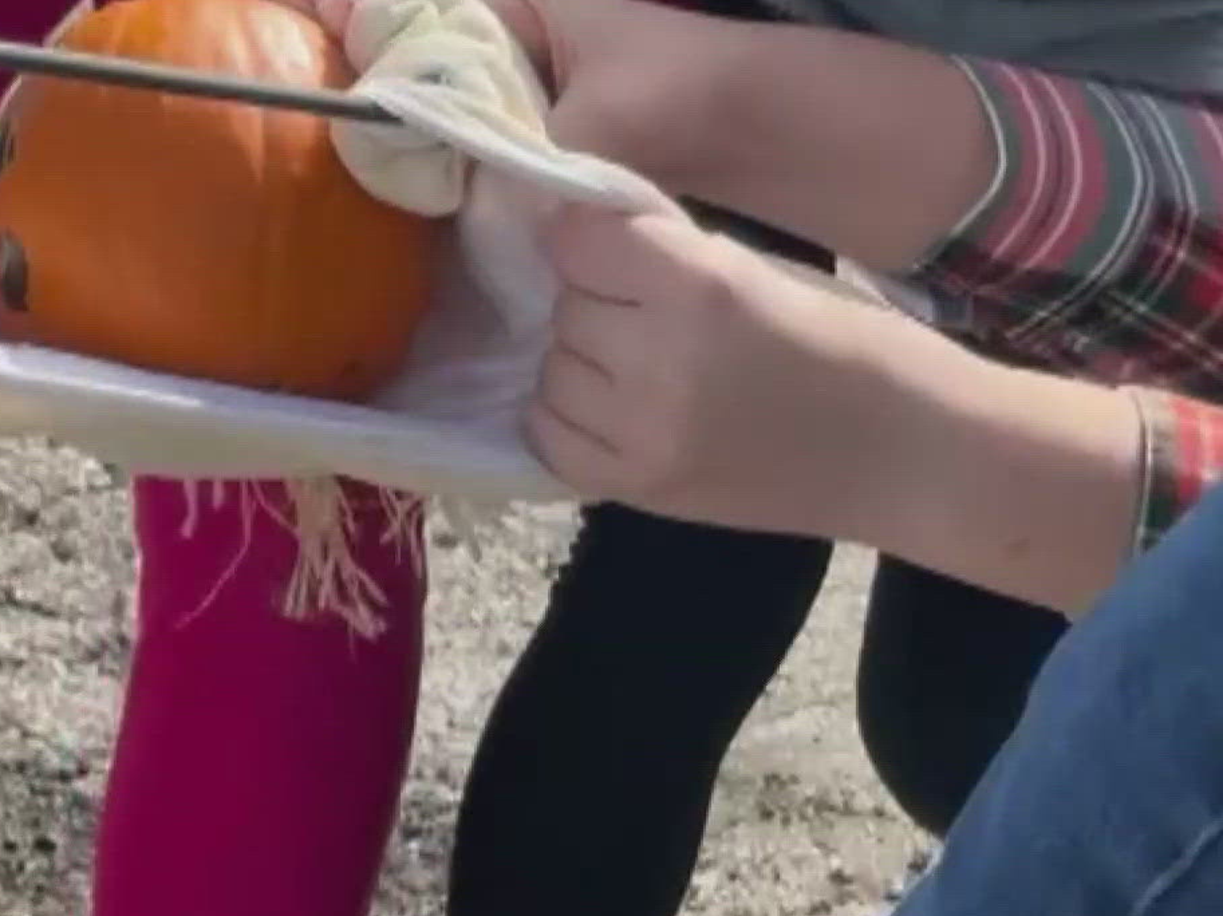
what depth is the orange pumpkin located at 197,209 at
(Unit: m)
1.315
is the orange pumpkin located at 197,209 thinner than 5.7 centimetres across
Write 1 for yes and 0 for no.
0
